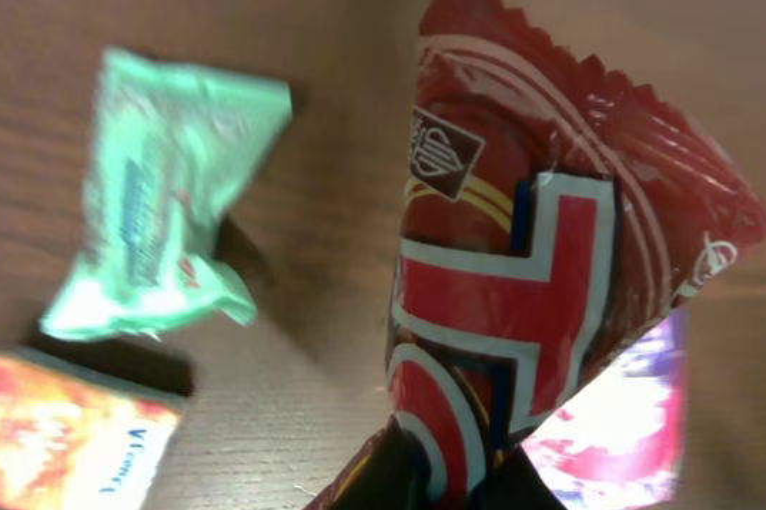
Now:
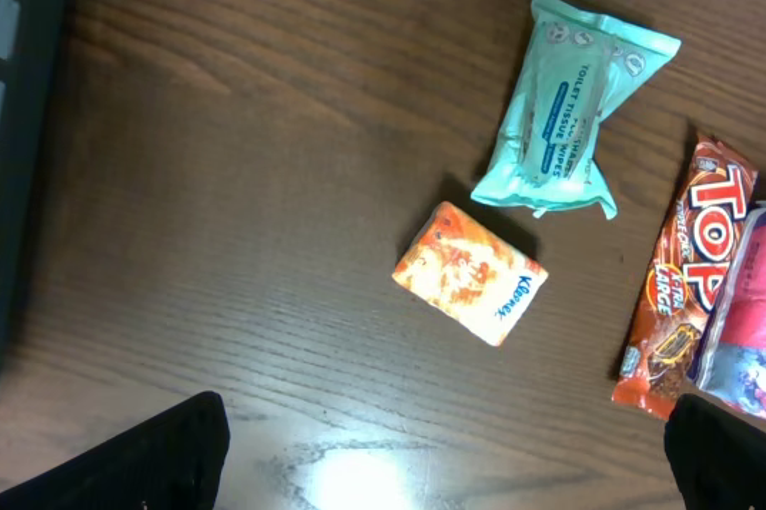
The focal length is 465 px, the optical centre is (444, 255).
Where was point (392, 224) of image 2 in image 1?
out of view
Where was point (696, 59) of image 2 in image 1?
[360, 102]
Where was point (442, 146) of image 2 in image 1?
[13, 265]
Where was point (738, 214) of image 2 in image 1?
hidden
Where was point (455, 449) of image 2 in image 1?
out of view
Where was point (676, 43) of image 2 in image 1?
[283, 88]
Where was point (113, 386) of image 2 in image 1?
out of view
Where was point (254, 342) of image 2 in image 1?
out of view
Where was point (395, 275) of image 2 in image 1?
out of view
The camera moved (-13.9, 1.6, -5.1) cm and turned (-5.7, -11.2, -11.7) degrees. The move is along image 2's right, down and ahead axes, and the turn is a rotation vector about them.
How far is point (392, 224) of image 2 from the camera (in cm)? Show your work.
In image 1: out of view, so can't triangulate
Depth by eye ≈ 28.1 cm
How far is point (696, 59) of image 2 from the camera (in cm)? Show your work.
In image 1: (360, 102)
Lens distortion: small
With the camera's turn undone = (360, 102) rotated by (5.7, 11.2, 11.7) degrees = (488, 46)
Shift in x = 488 − 696 = -208 px
Pixels from centre = 488 − 444 = 44 px
Depth = (focal length × move right − pixels from centre × move ahead) ÷ shift = (465 × (-13.9) − 44 × (-5.1)) ÷ (-208) = (-6463.5 − (-224.4)) ÷ (-208) = -6239.1 ÷ (-208) = 30.0 cm
